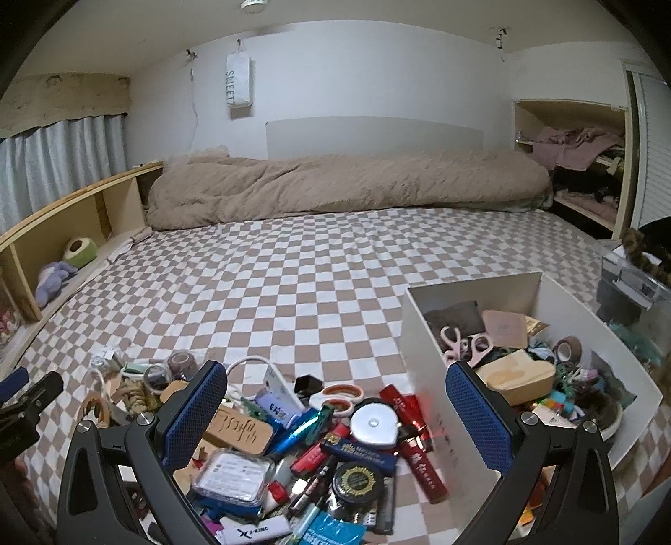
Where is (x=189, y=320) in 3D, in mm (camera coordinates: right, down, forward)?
(-304, 64, 465)

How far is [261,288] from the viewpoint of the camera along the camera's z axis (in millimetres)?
549

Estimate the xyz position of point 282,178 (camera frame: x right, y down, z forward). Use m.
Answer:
(-0.225, -0.449, 0.970)

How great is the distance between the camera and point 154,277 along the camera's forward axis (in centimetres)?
60.2

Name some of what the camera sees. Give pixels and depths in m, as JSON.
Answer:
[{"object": "container", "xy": [423, 336], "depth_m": 0.263}]

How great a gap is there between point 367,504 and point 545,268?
69.6 centimetres

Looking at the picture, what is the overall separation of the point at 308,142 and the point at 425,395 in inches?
46.73

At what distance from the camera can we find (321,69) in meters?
0.90

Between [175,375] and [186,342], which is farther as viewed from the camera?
[186,342]

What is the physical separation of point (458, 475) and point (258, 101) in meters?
1.41

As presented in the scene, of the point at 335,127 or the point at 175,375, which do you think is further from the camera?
the point at 335,127

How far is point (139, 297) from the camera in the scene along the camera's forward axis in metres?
0.52

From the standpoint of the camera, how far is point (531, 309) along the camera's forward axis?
36.3 centimetres

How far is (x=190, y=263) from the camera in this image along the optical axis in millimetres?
671

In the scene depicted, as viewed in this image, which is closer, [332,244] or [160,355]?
[160,355]

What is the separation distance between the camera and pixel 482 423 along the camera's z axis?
0.07 meters

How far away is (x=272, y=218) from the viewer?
953 mm

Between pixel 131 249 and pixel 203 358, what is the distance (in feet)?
2.42
